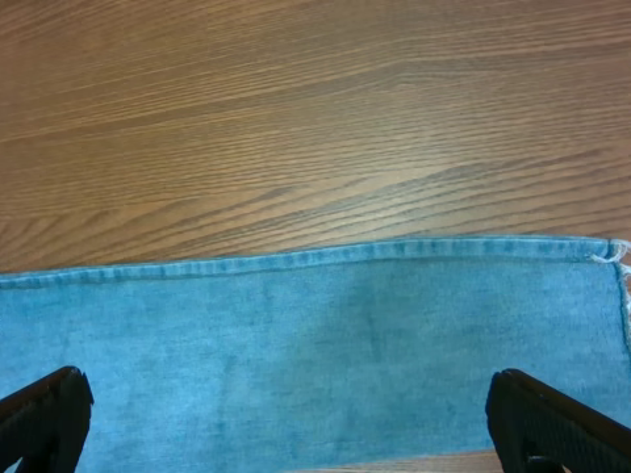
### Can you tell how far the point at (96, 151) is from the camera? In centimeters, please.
42.2

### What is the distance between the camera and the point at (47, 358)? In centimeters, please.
40.8

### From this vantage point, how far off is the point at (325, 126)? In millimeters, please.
394

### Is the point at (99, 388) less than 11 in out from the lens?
no

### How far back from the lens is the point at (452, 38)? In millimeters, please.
386

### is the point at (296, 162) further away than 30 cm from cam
yes

